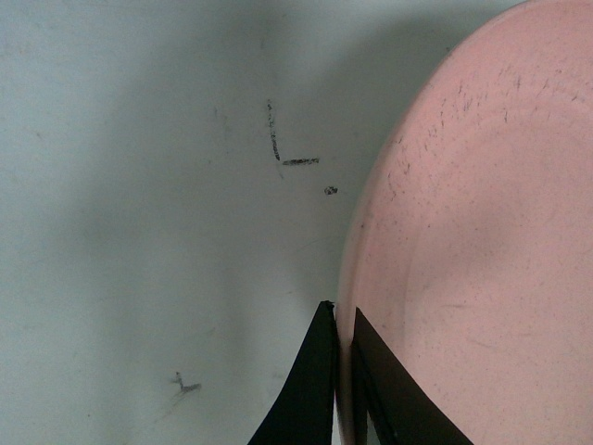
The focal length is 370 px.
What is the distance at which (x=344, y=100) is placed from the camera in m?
0.17

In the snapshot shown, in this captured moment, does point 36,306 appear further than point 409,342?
Yes

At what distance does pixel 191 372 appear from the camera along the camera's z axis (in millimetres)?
155

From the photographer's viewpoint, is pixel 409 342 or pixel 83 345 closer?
pixel 409 342

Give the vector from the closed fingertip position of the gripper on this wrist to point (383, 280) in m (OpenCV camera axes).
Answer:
(0.019, -0.005, 0.016)

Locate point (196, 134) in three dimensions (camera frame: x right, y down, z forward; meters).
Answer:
(-0.043, -0.040, 0.159)

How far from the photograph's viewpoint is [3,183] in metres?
0.15

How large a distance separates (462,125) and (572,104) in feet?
0.21

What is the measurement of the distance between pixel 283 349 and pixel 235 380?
2.4 cm

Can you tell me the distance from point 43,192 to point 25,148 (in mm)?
19

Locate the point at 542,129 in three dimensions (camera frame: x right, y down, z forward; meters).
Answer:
(0.102, -0.041, 0.151)

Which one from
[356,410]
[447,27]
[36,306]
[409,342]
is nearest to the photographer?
[356,410]

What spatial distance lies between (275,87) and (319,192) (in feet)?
0.17

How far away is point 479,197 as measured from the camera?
0.14 meters

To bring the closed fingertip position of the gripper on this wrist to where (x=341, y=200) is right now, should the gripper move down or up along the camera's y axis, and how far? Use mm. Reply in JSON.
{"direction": "up", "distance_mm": 34}

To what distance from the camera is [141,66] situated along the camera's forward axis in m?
0.16

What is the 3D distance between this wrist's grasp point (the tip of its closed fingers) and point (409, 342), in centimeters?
3.9

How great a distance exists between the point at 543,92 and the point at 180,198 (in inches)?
6.11

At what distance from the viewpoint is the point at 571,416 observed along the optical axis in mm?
154

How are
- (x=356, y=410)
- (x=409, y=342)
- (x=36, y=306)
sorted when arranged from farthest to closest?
(x=36, y=306) → (x=409, y=342) → (x=356, y=410)

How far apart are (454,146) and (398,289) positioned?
0.06 m

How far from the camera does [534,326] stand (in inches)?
5.72

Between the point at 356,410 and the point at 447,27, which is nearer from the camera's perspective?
the point at 356,410

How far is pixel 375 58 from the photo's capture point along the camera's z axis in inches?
6.88

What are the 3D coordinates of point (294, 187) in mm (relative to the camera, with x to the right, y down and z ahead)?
(-1, -18, 165)

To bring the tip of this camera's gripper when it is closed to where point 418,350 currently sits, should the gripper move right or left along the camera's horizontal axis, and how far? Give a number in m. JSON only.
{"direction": "right", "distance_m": 0.032}

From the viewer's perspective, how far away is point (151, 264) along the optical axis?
0.15 m
